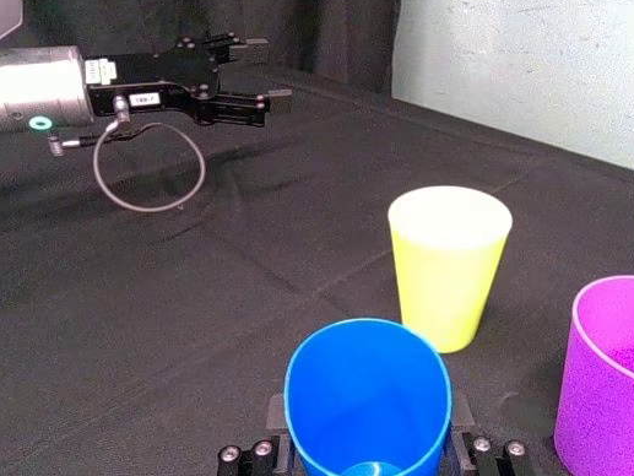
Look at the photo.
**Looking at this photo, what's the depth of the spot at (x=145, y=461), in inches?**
About 9.3in from the camera.

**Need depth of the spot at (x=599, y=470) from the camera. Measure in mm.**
Close to 194mm.

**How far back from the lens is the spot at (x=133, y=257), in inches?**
15.4in or so.

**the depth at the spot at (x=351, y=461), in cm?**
Depth: 20.7cm.

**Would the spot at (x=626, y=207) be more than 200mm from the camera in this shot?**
yes

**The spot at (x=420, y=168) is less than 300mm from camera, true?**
no

